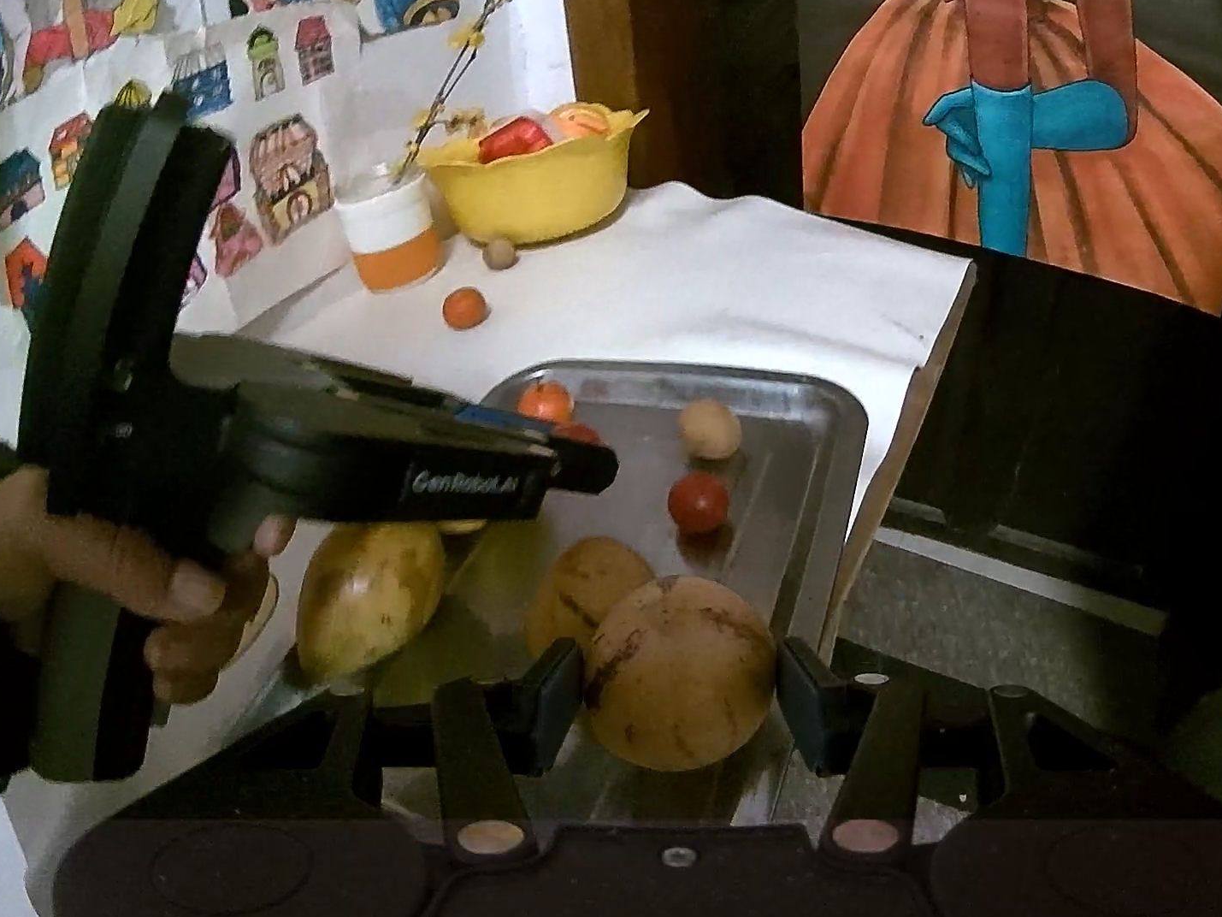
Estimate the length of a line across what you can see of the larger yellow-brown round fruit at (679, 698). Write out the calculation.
Actual size ~ 4.3 cm
Endpoints: (677, 770), (683, 577)
Size in the image = sqrt((683 - 677)**2 + (770 - 577)**2) = 193 px
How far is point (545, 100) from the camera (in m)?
0.614
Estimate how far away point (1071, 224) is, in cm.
62.1
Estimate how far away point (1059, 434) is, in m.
0.819
